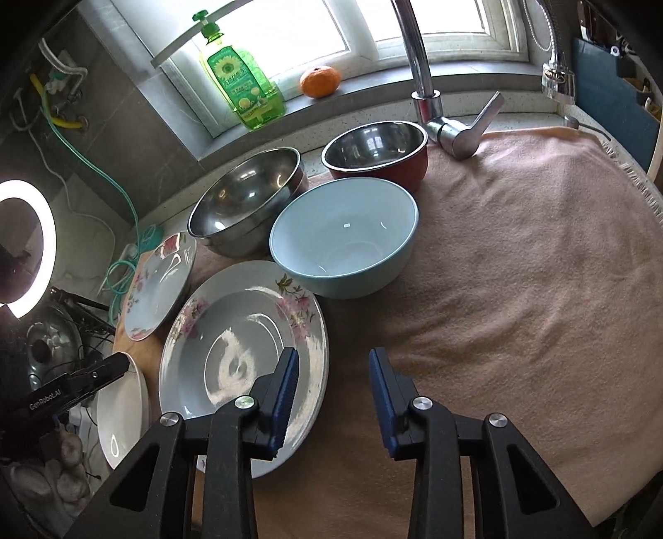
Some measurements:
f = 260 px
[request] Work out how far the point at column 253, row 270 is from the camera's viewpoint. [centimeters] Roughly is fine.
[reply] about 24 cm
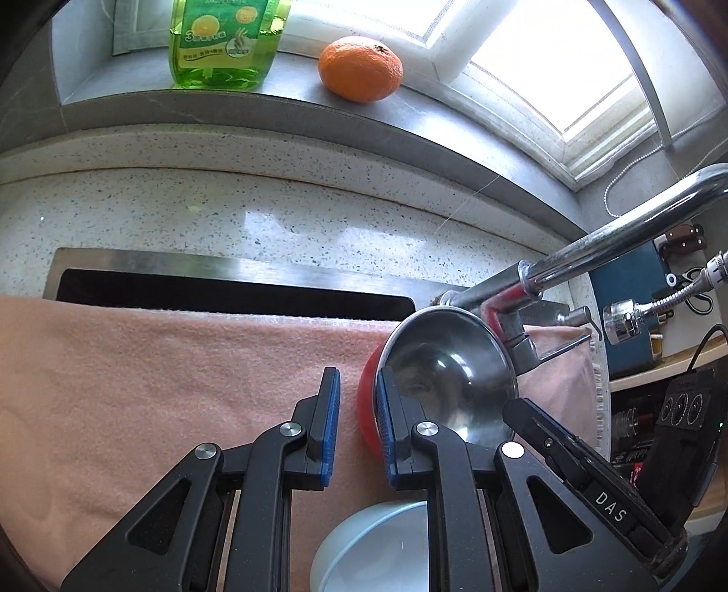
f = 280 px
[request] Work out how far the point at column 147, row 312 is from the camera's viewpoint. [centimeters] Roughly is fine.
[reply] about 14 cm
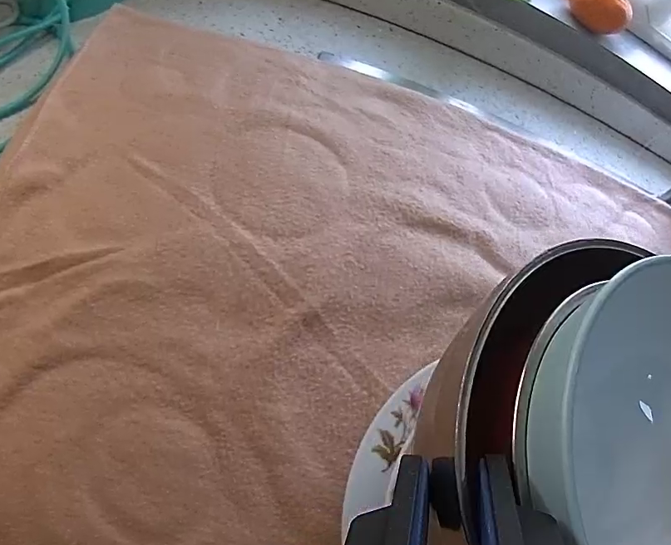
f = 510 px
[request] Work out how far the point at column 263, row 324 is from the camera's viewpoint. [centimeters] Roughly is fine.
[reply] about 26 cm
